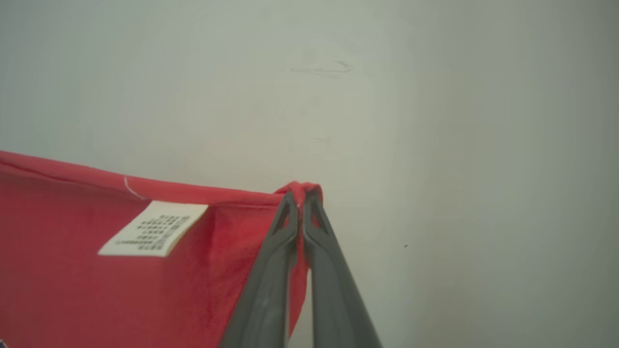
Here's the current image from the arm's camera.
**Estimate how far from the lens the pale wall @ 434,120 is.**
The pale wall @ 434,120 lies at roughly 0.348 metres from the camera.

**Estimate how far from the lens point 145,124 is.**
Point 145,124 lies at roughly 0.395 metres from the camera.

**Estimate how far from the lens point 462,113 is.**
Point 462,113 lies at roughly 0.336 metres from the camera.

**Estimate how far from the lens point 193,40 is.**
Point 193,40 lies at roughly 0.353 metres from the camera.

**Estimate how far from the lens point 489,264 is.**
Point 489,264 lies at roughly 0.430 metres from the camera.

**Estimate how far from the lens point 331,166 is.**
Point 331,166 lies at roughly 0.406 metres from the camera.

